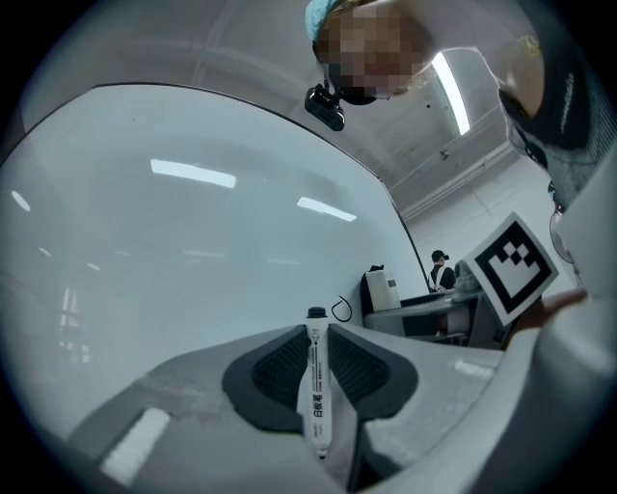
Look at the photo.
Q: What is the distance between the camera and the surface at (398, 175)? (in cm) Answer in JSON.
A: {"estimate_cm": 164.5}
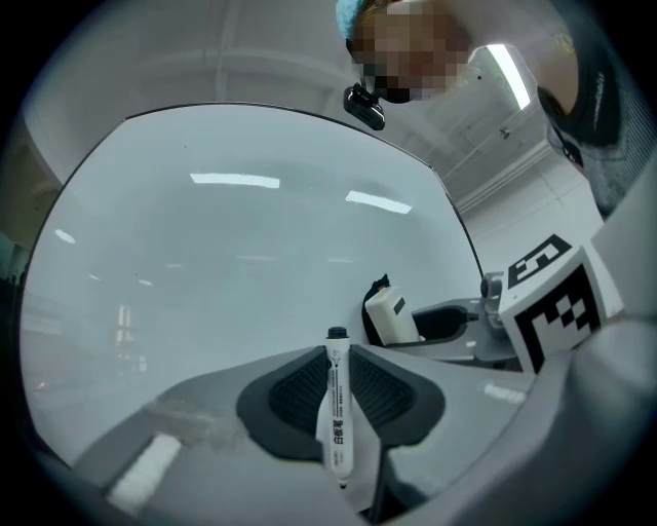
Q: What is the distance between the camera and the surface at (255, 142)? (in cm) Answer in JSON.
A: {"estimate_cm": 21.1}
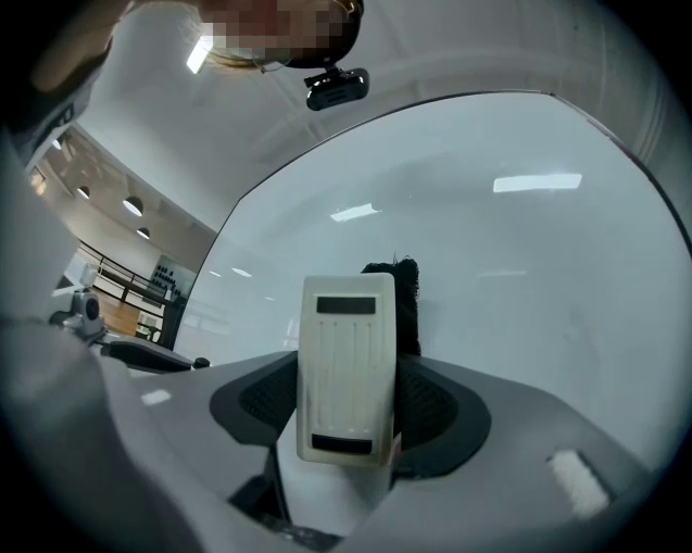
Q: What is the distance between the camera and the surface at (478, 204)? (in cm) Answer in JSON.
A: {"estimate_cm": 11.4}
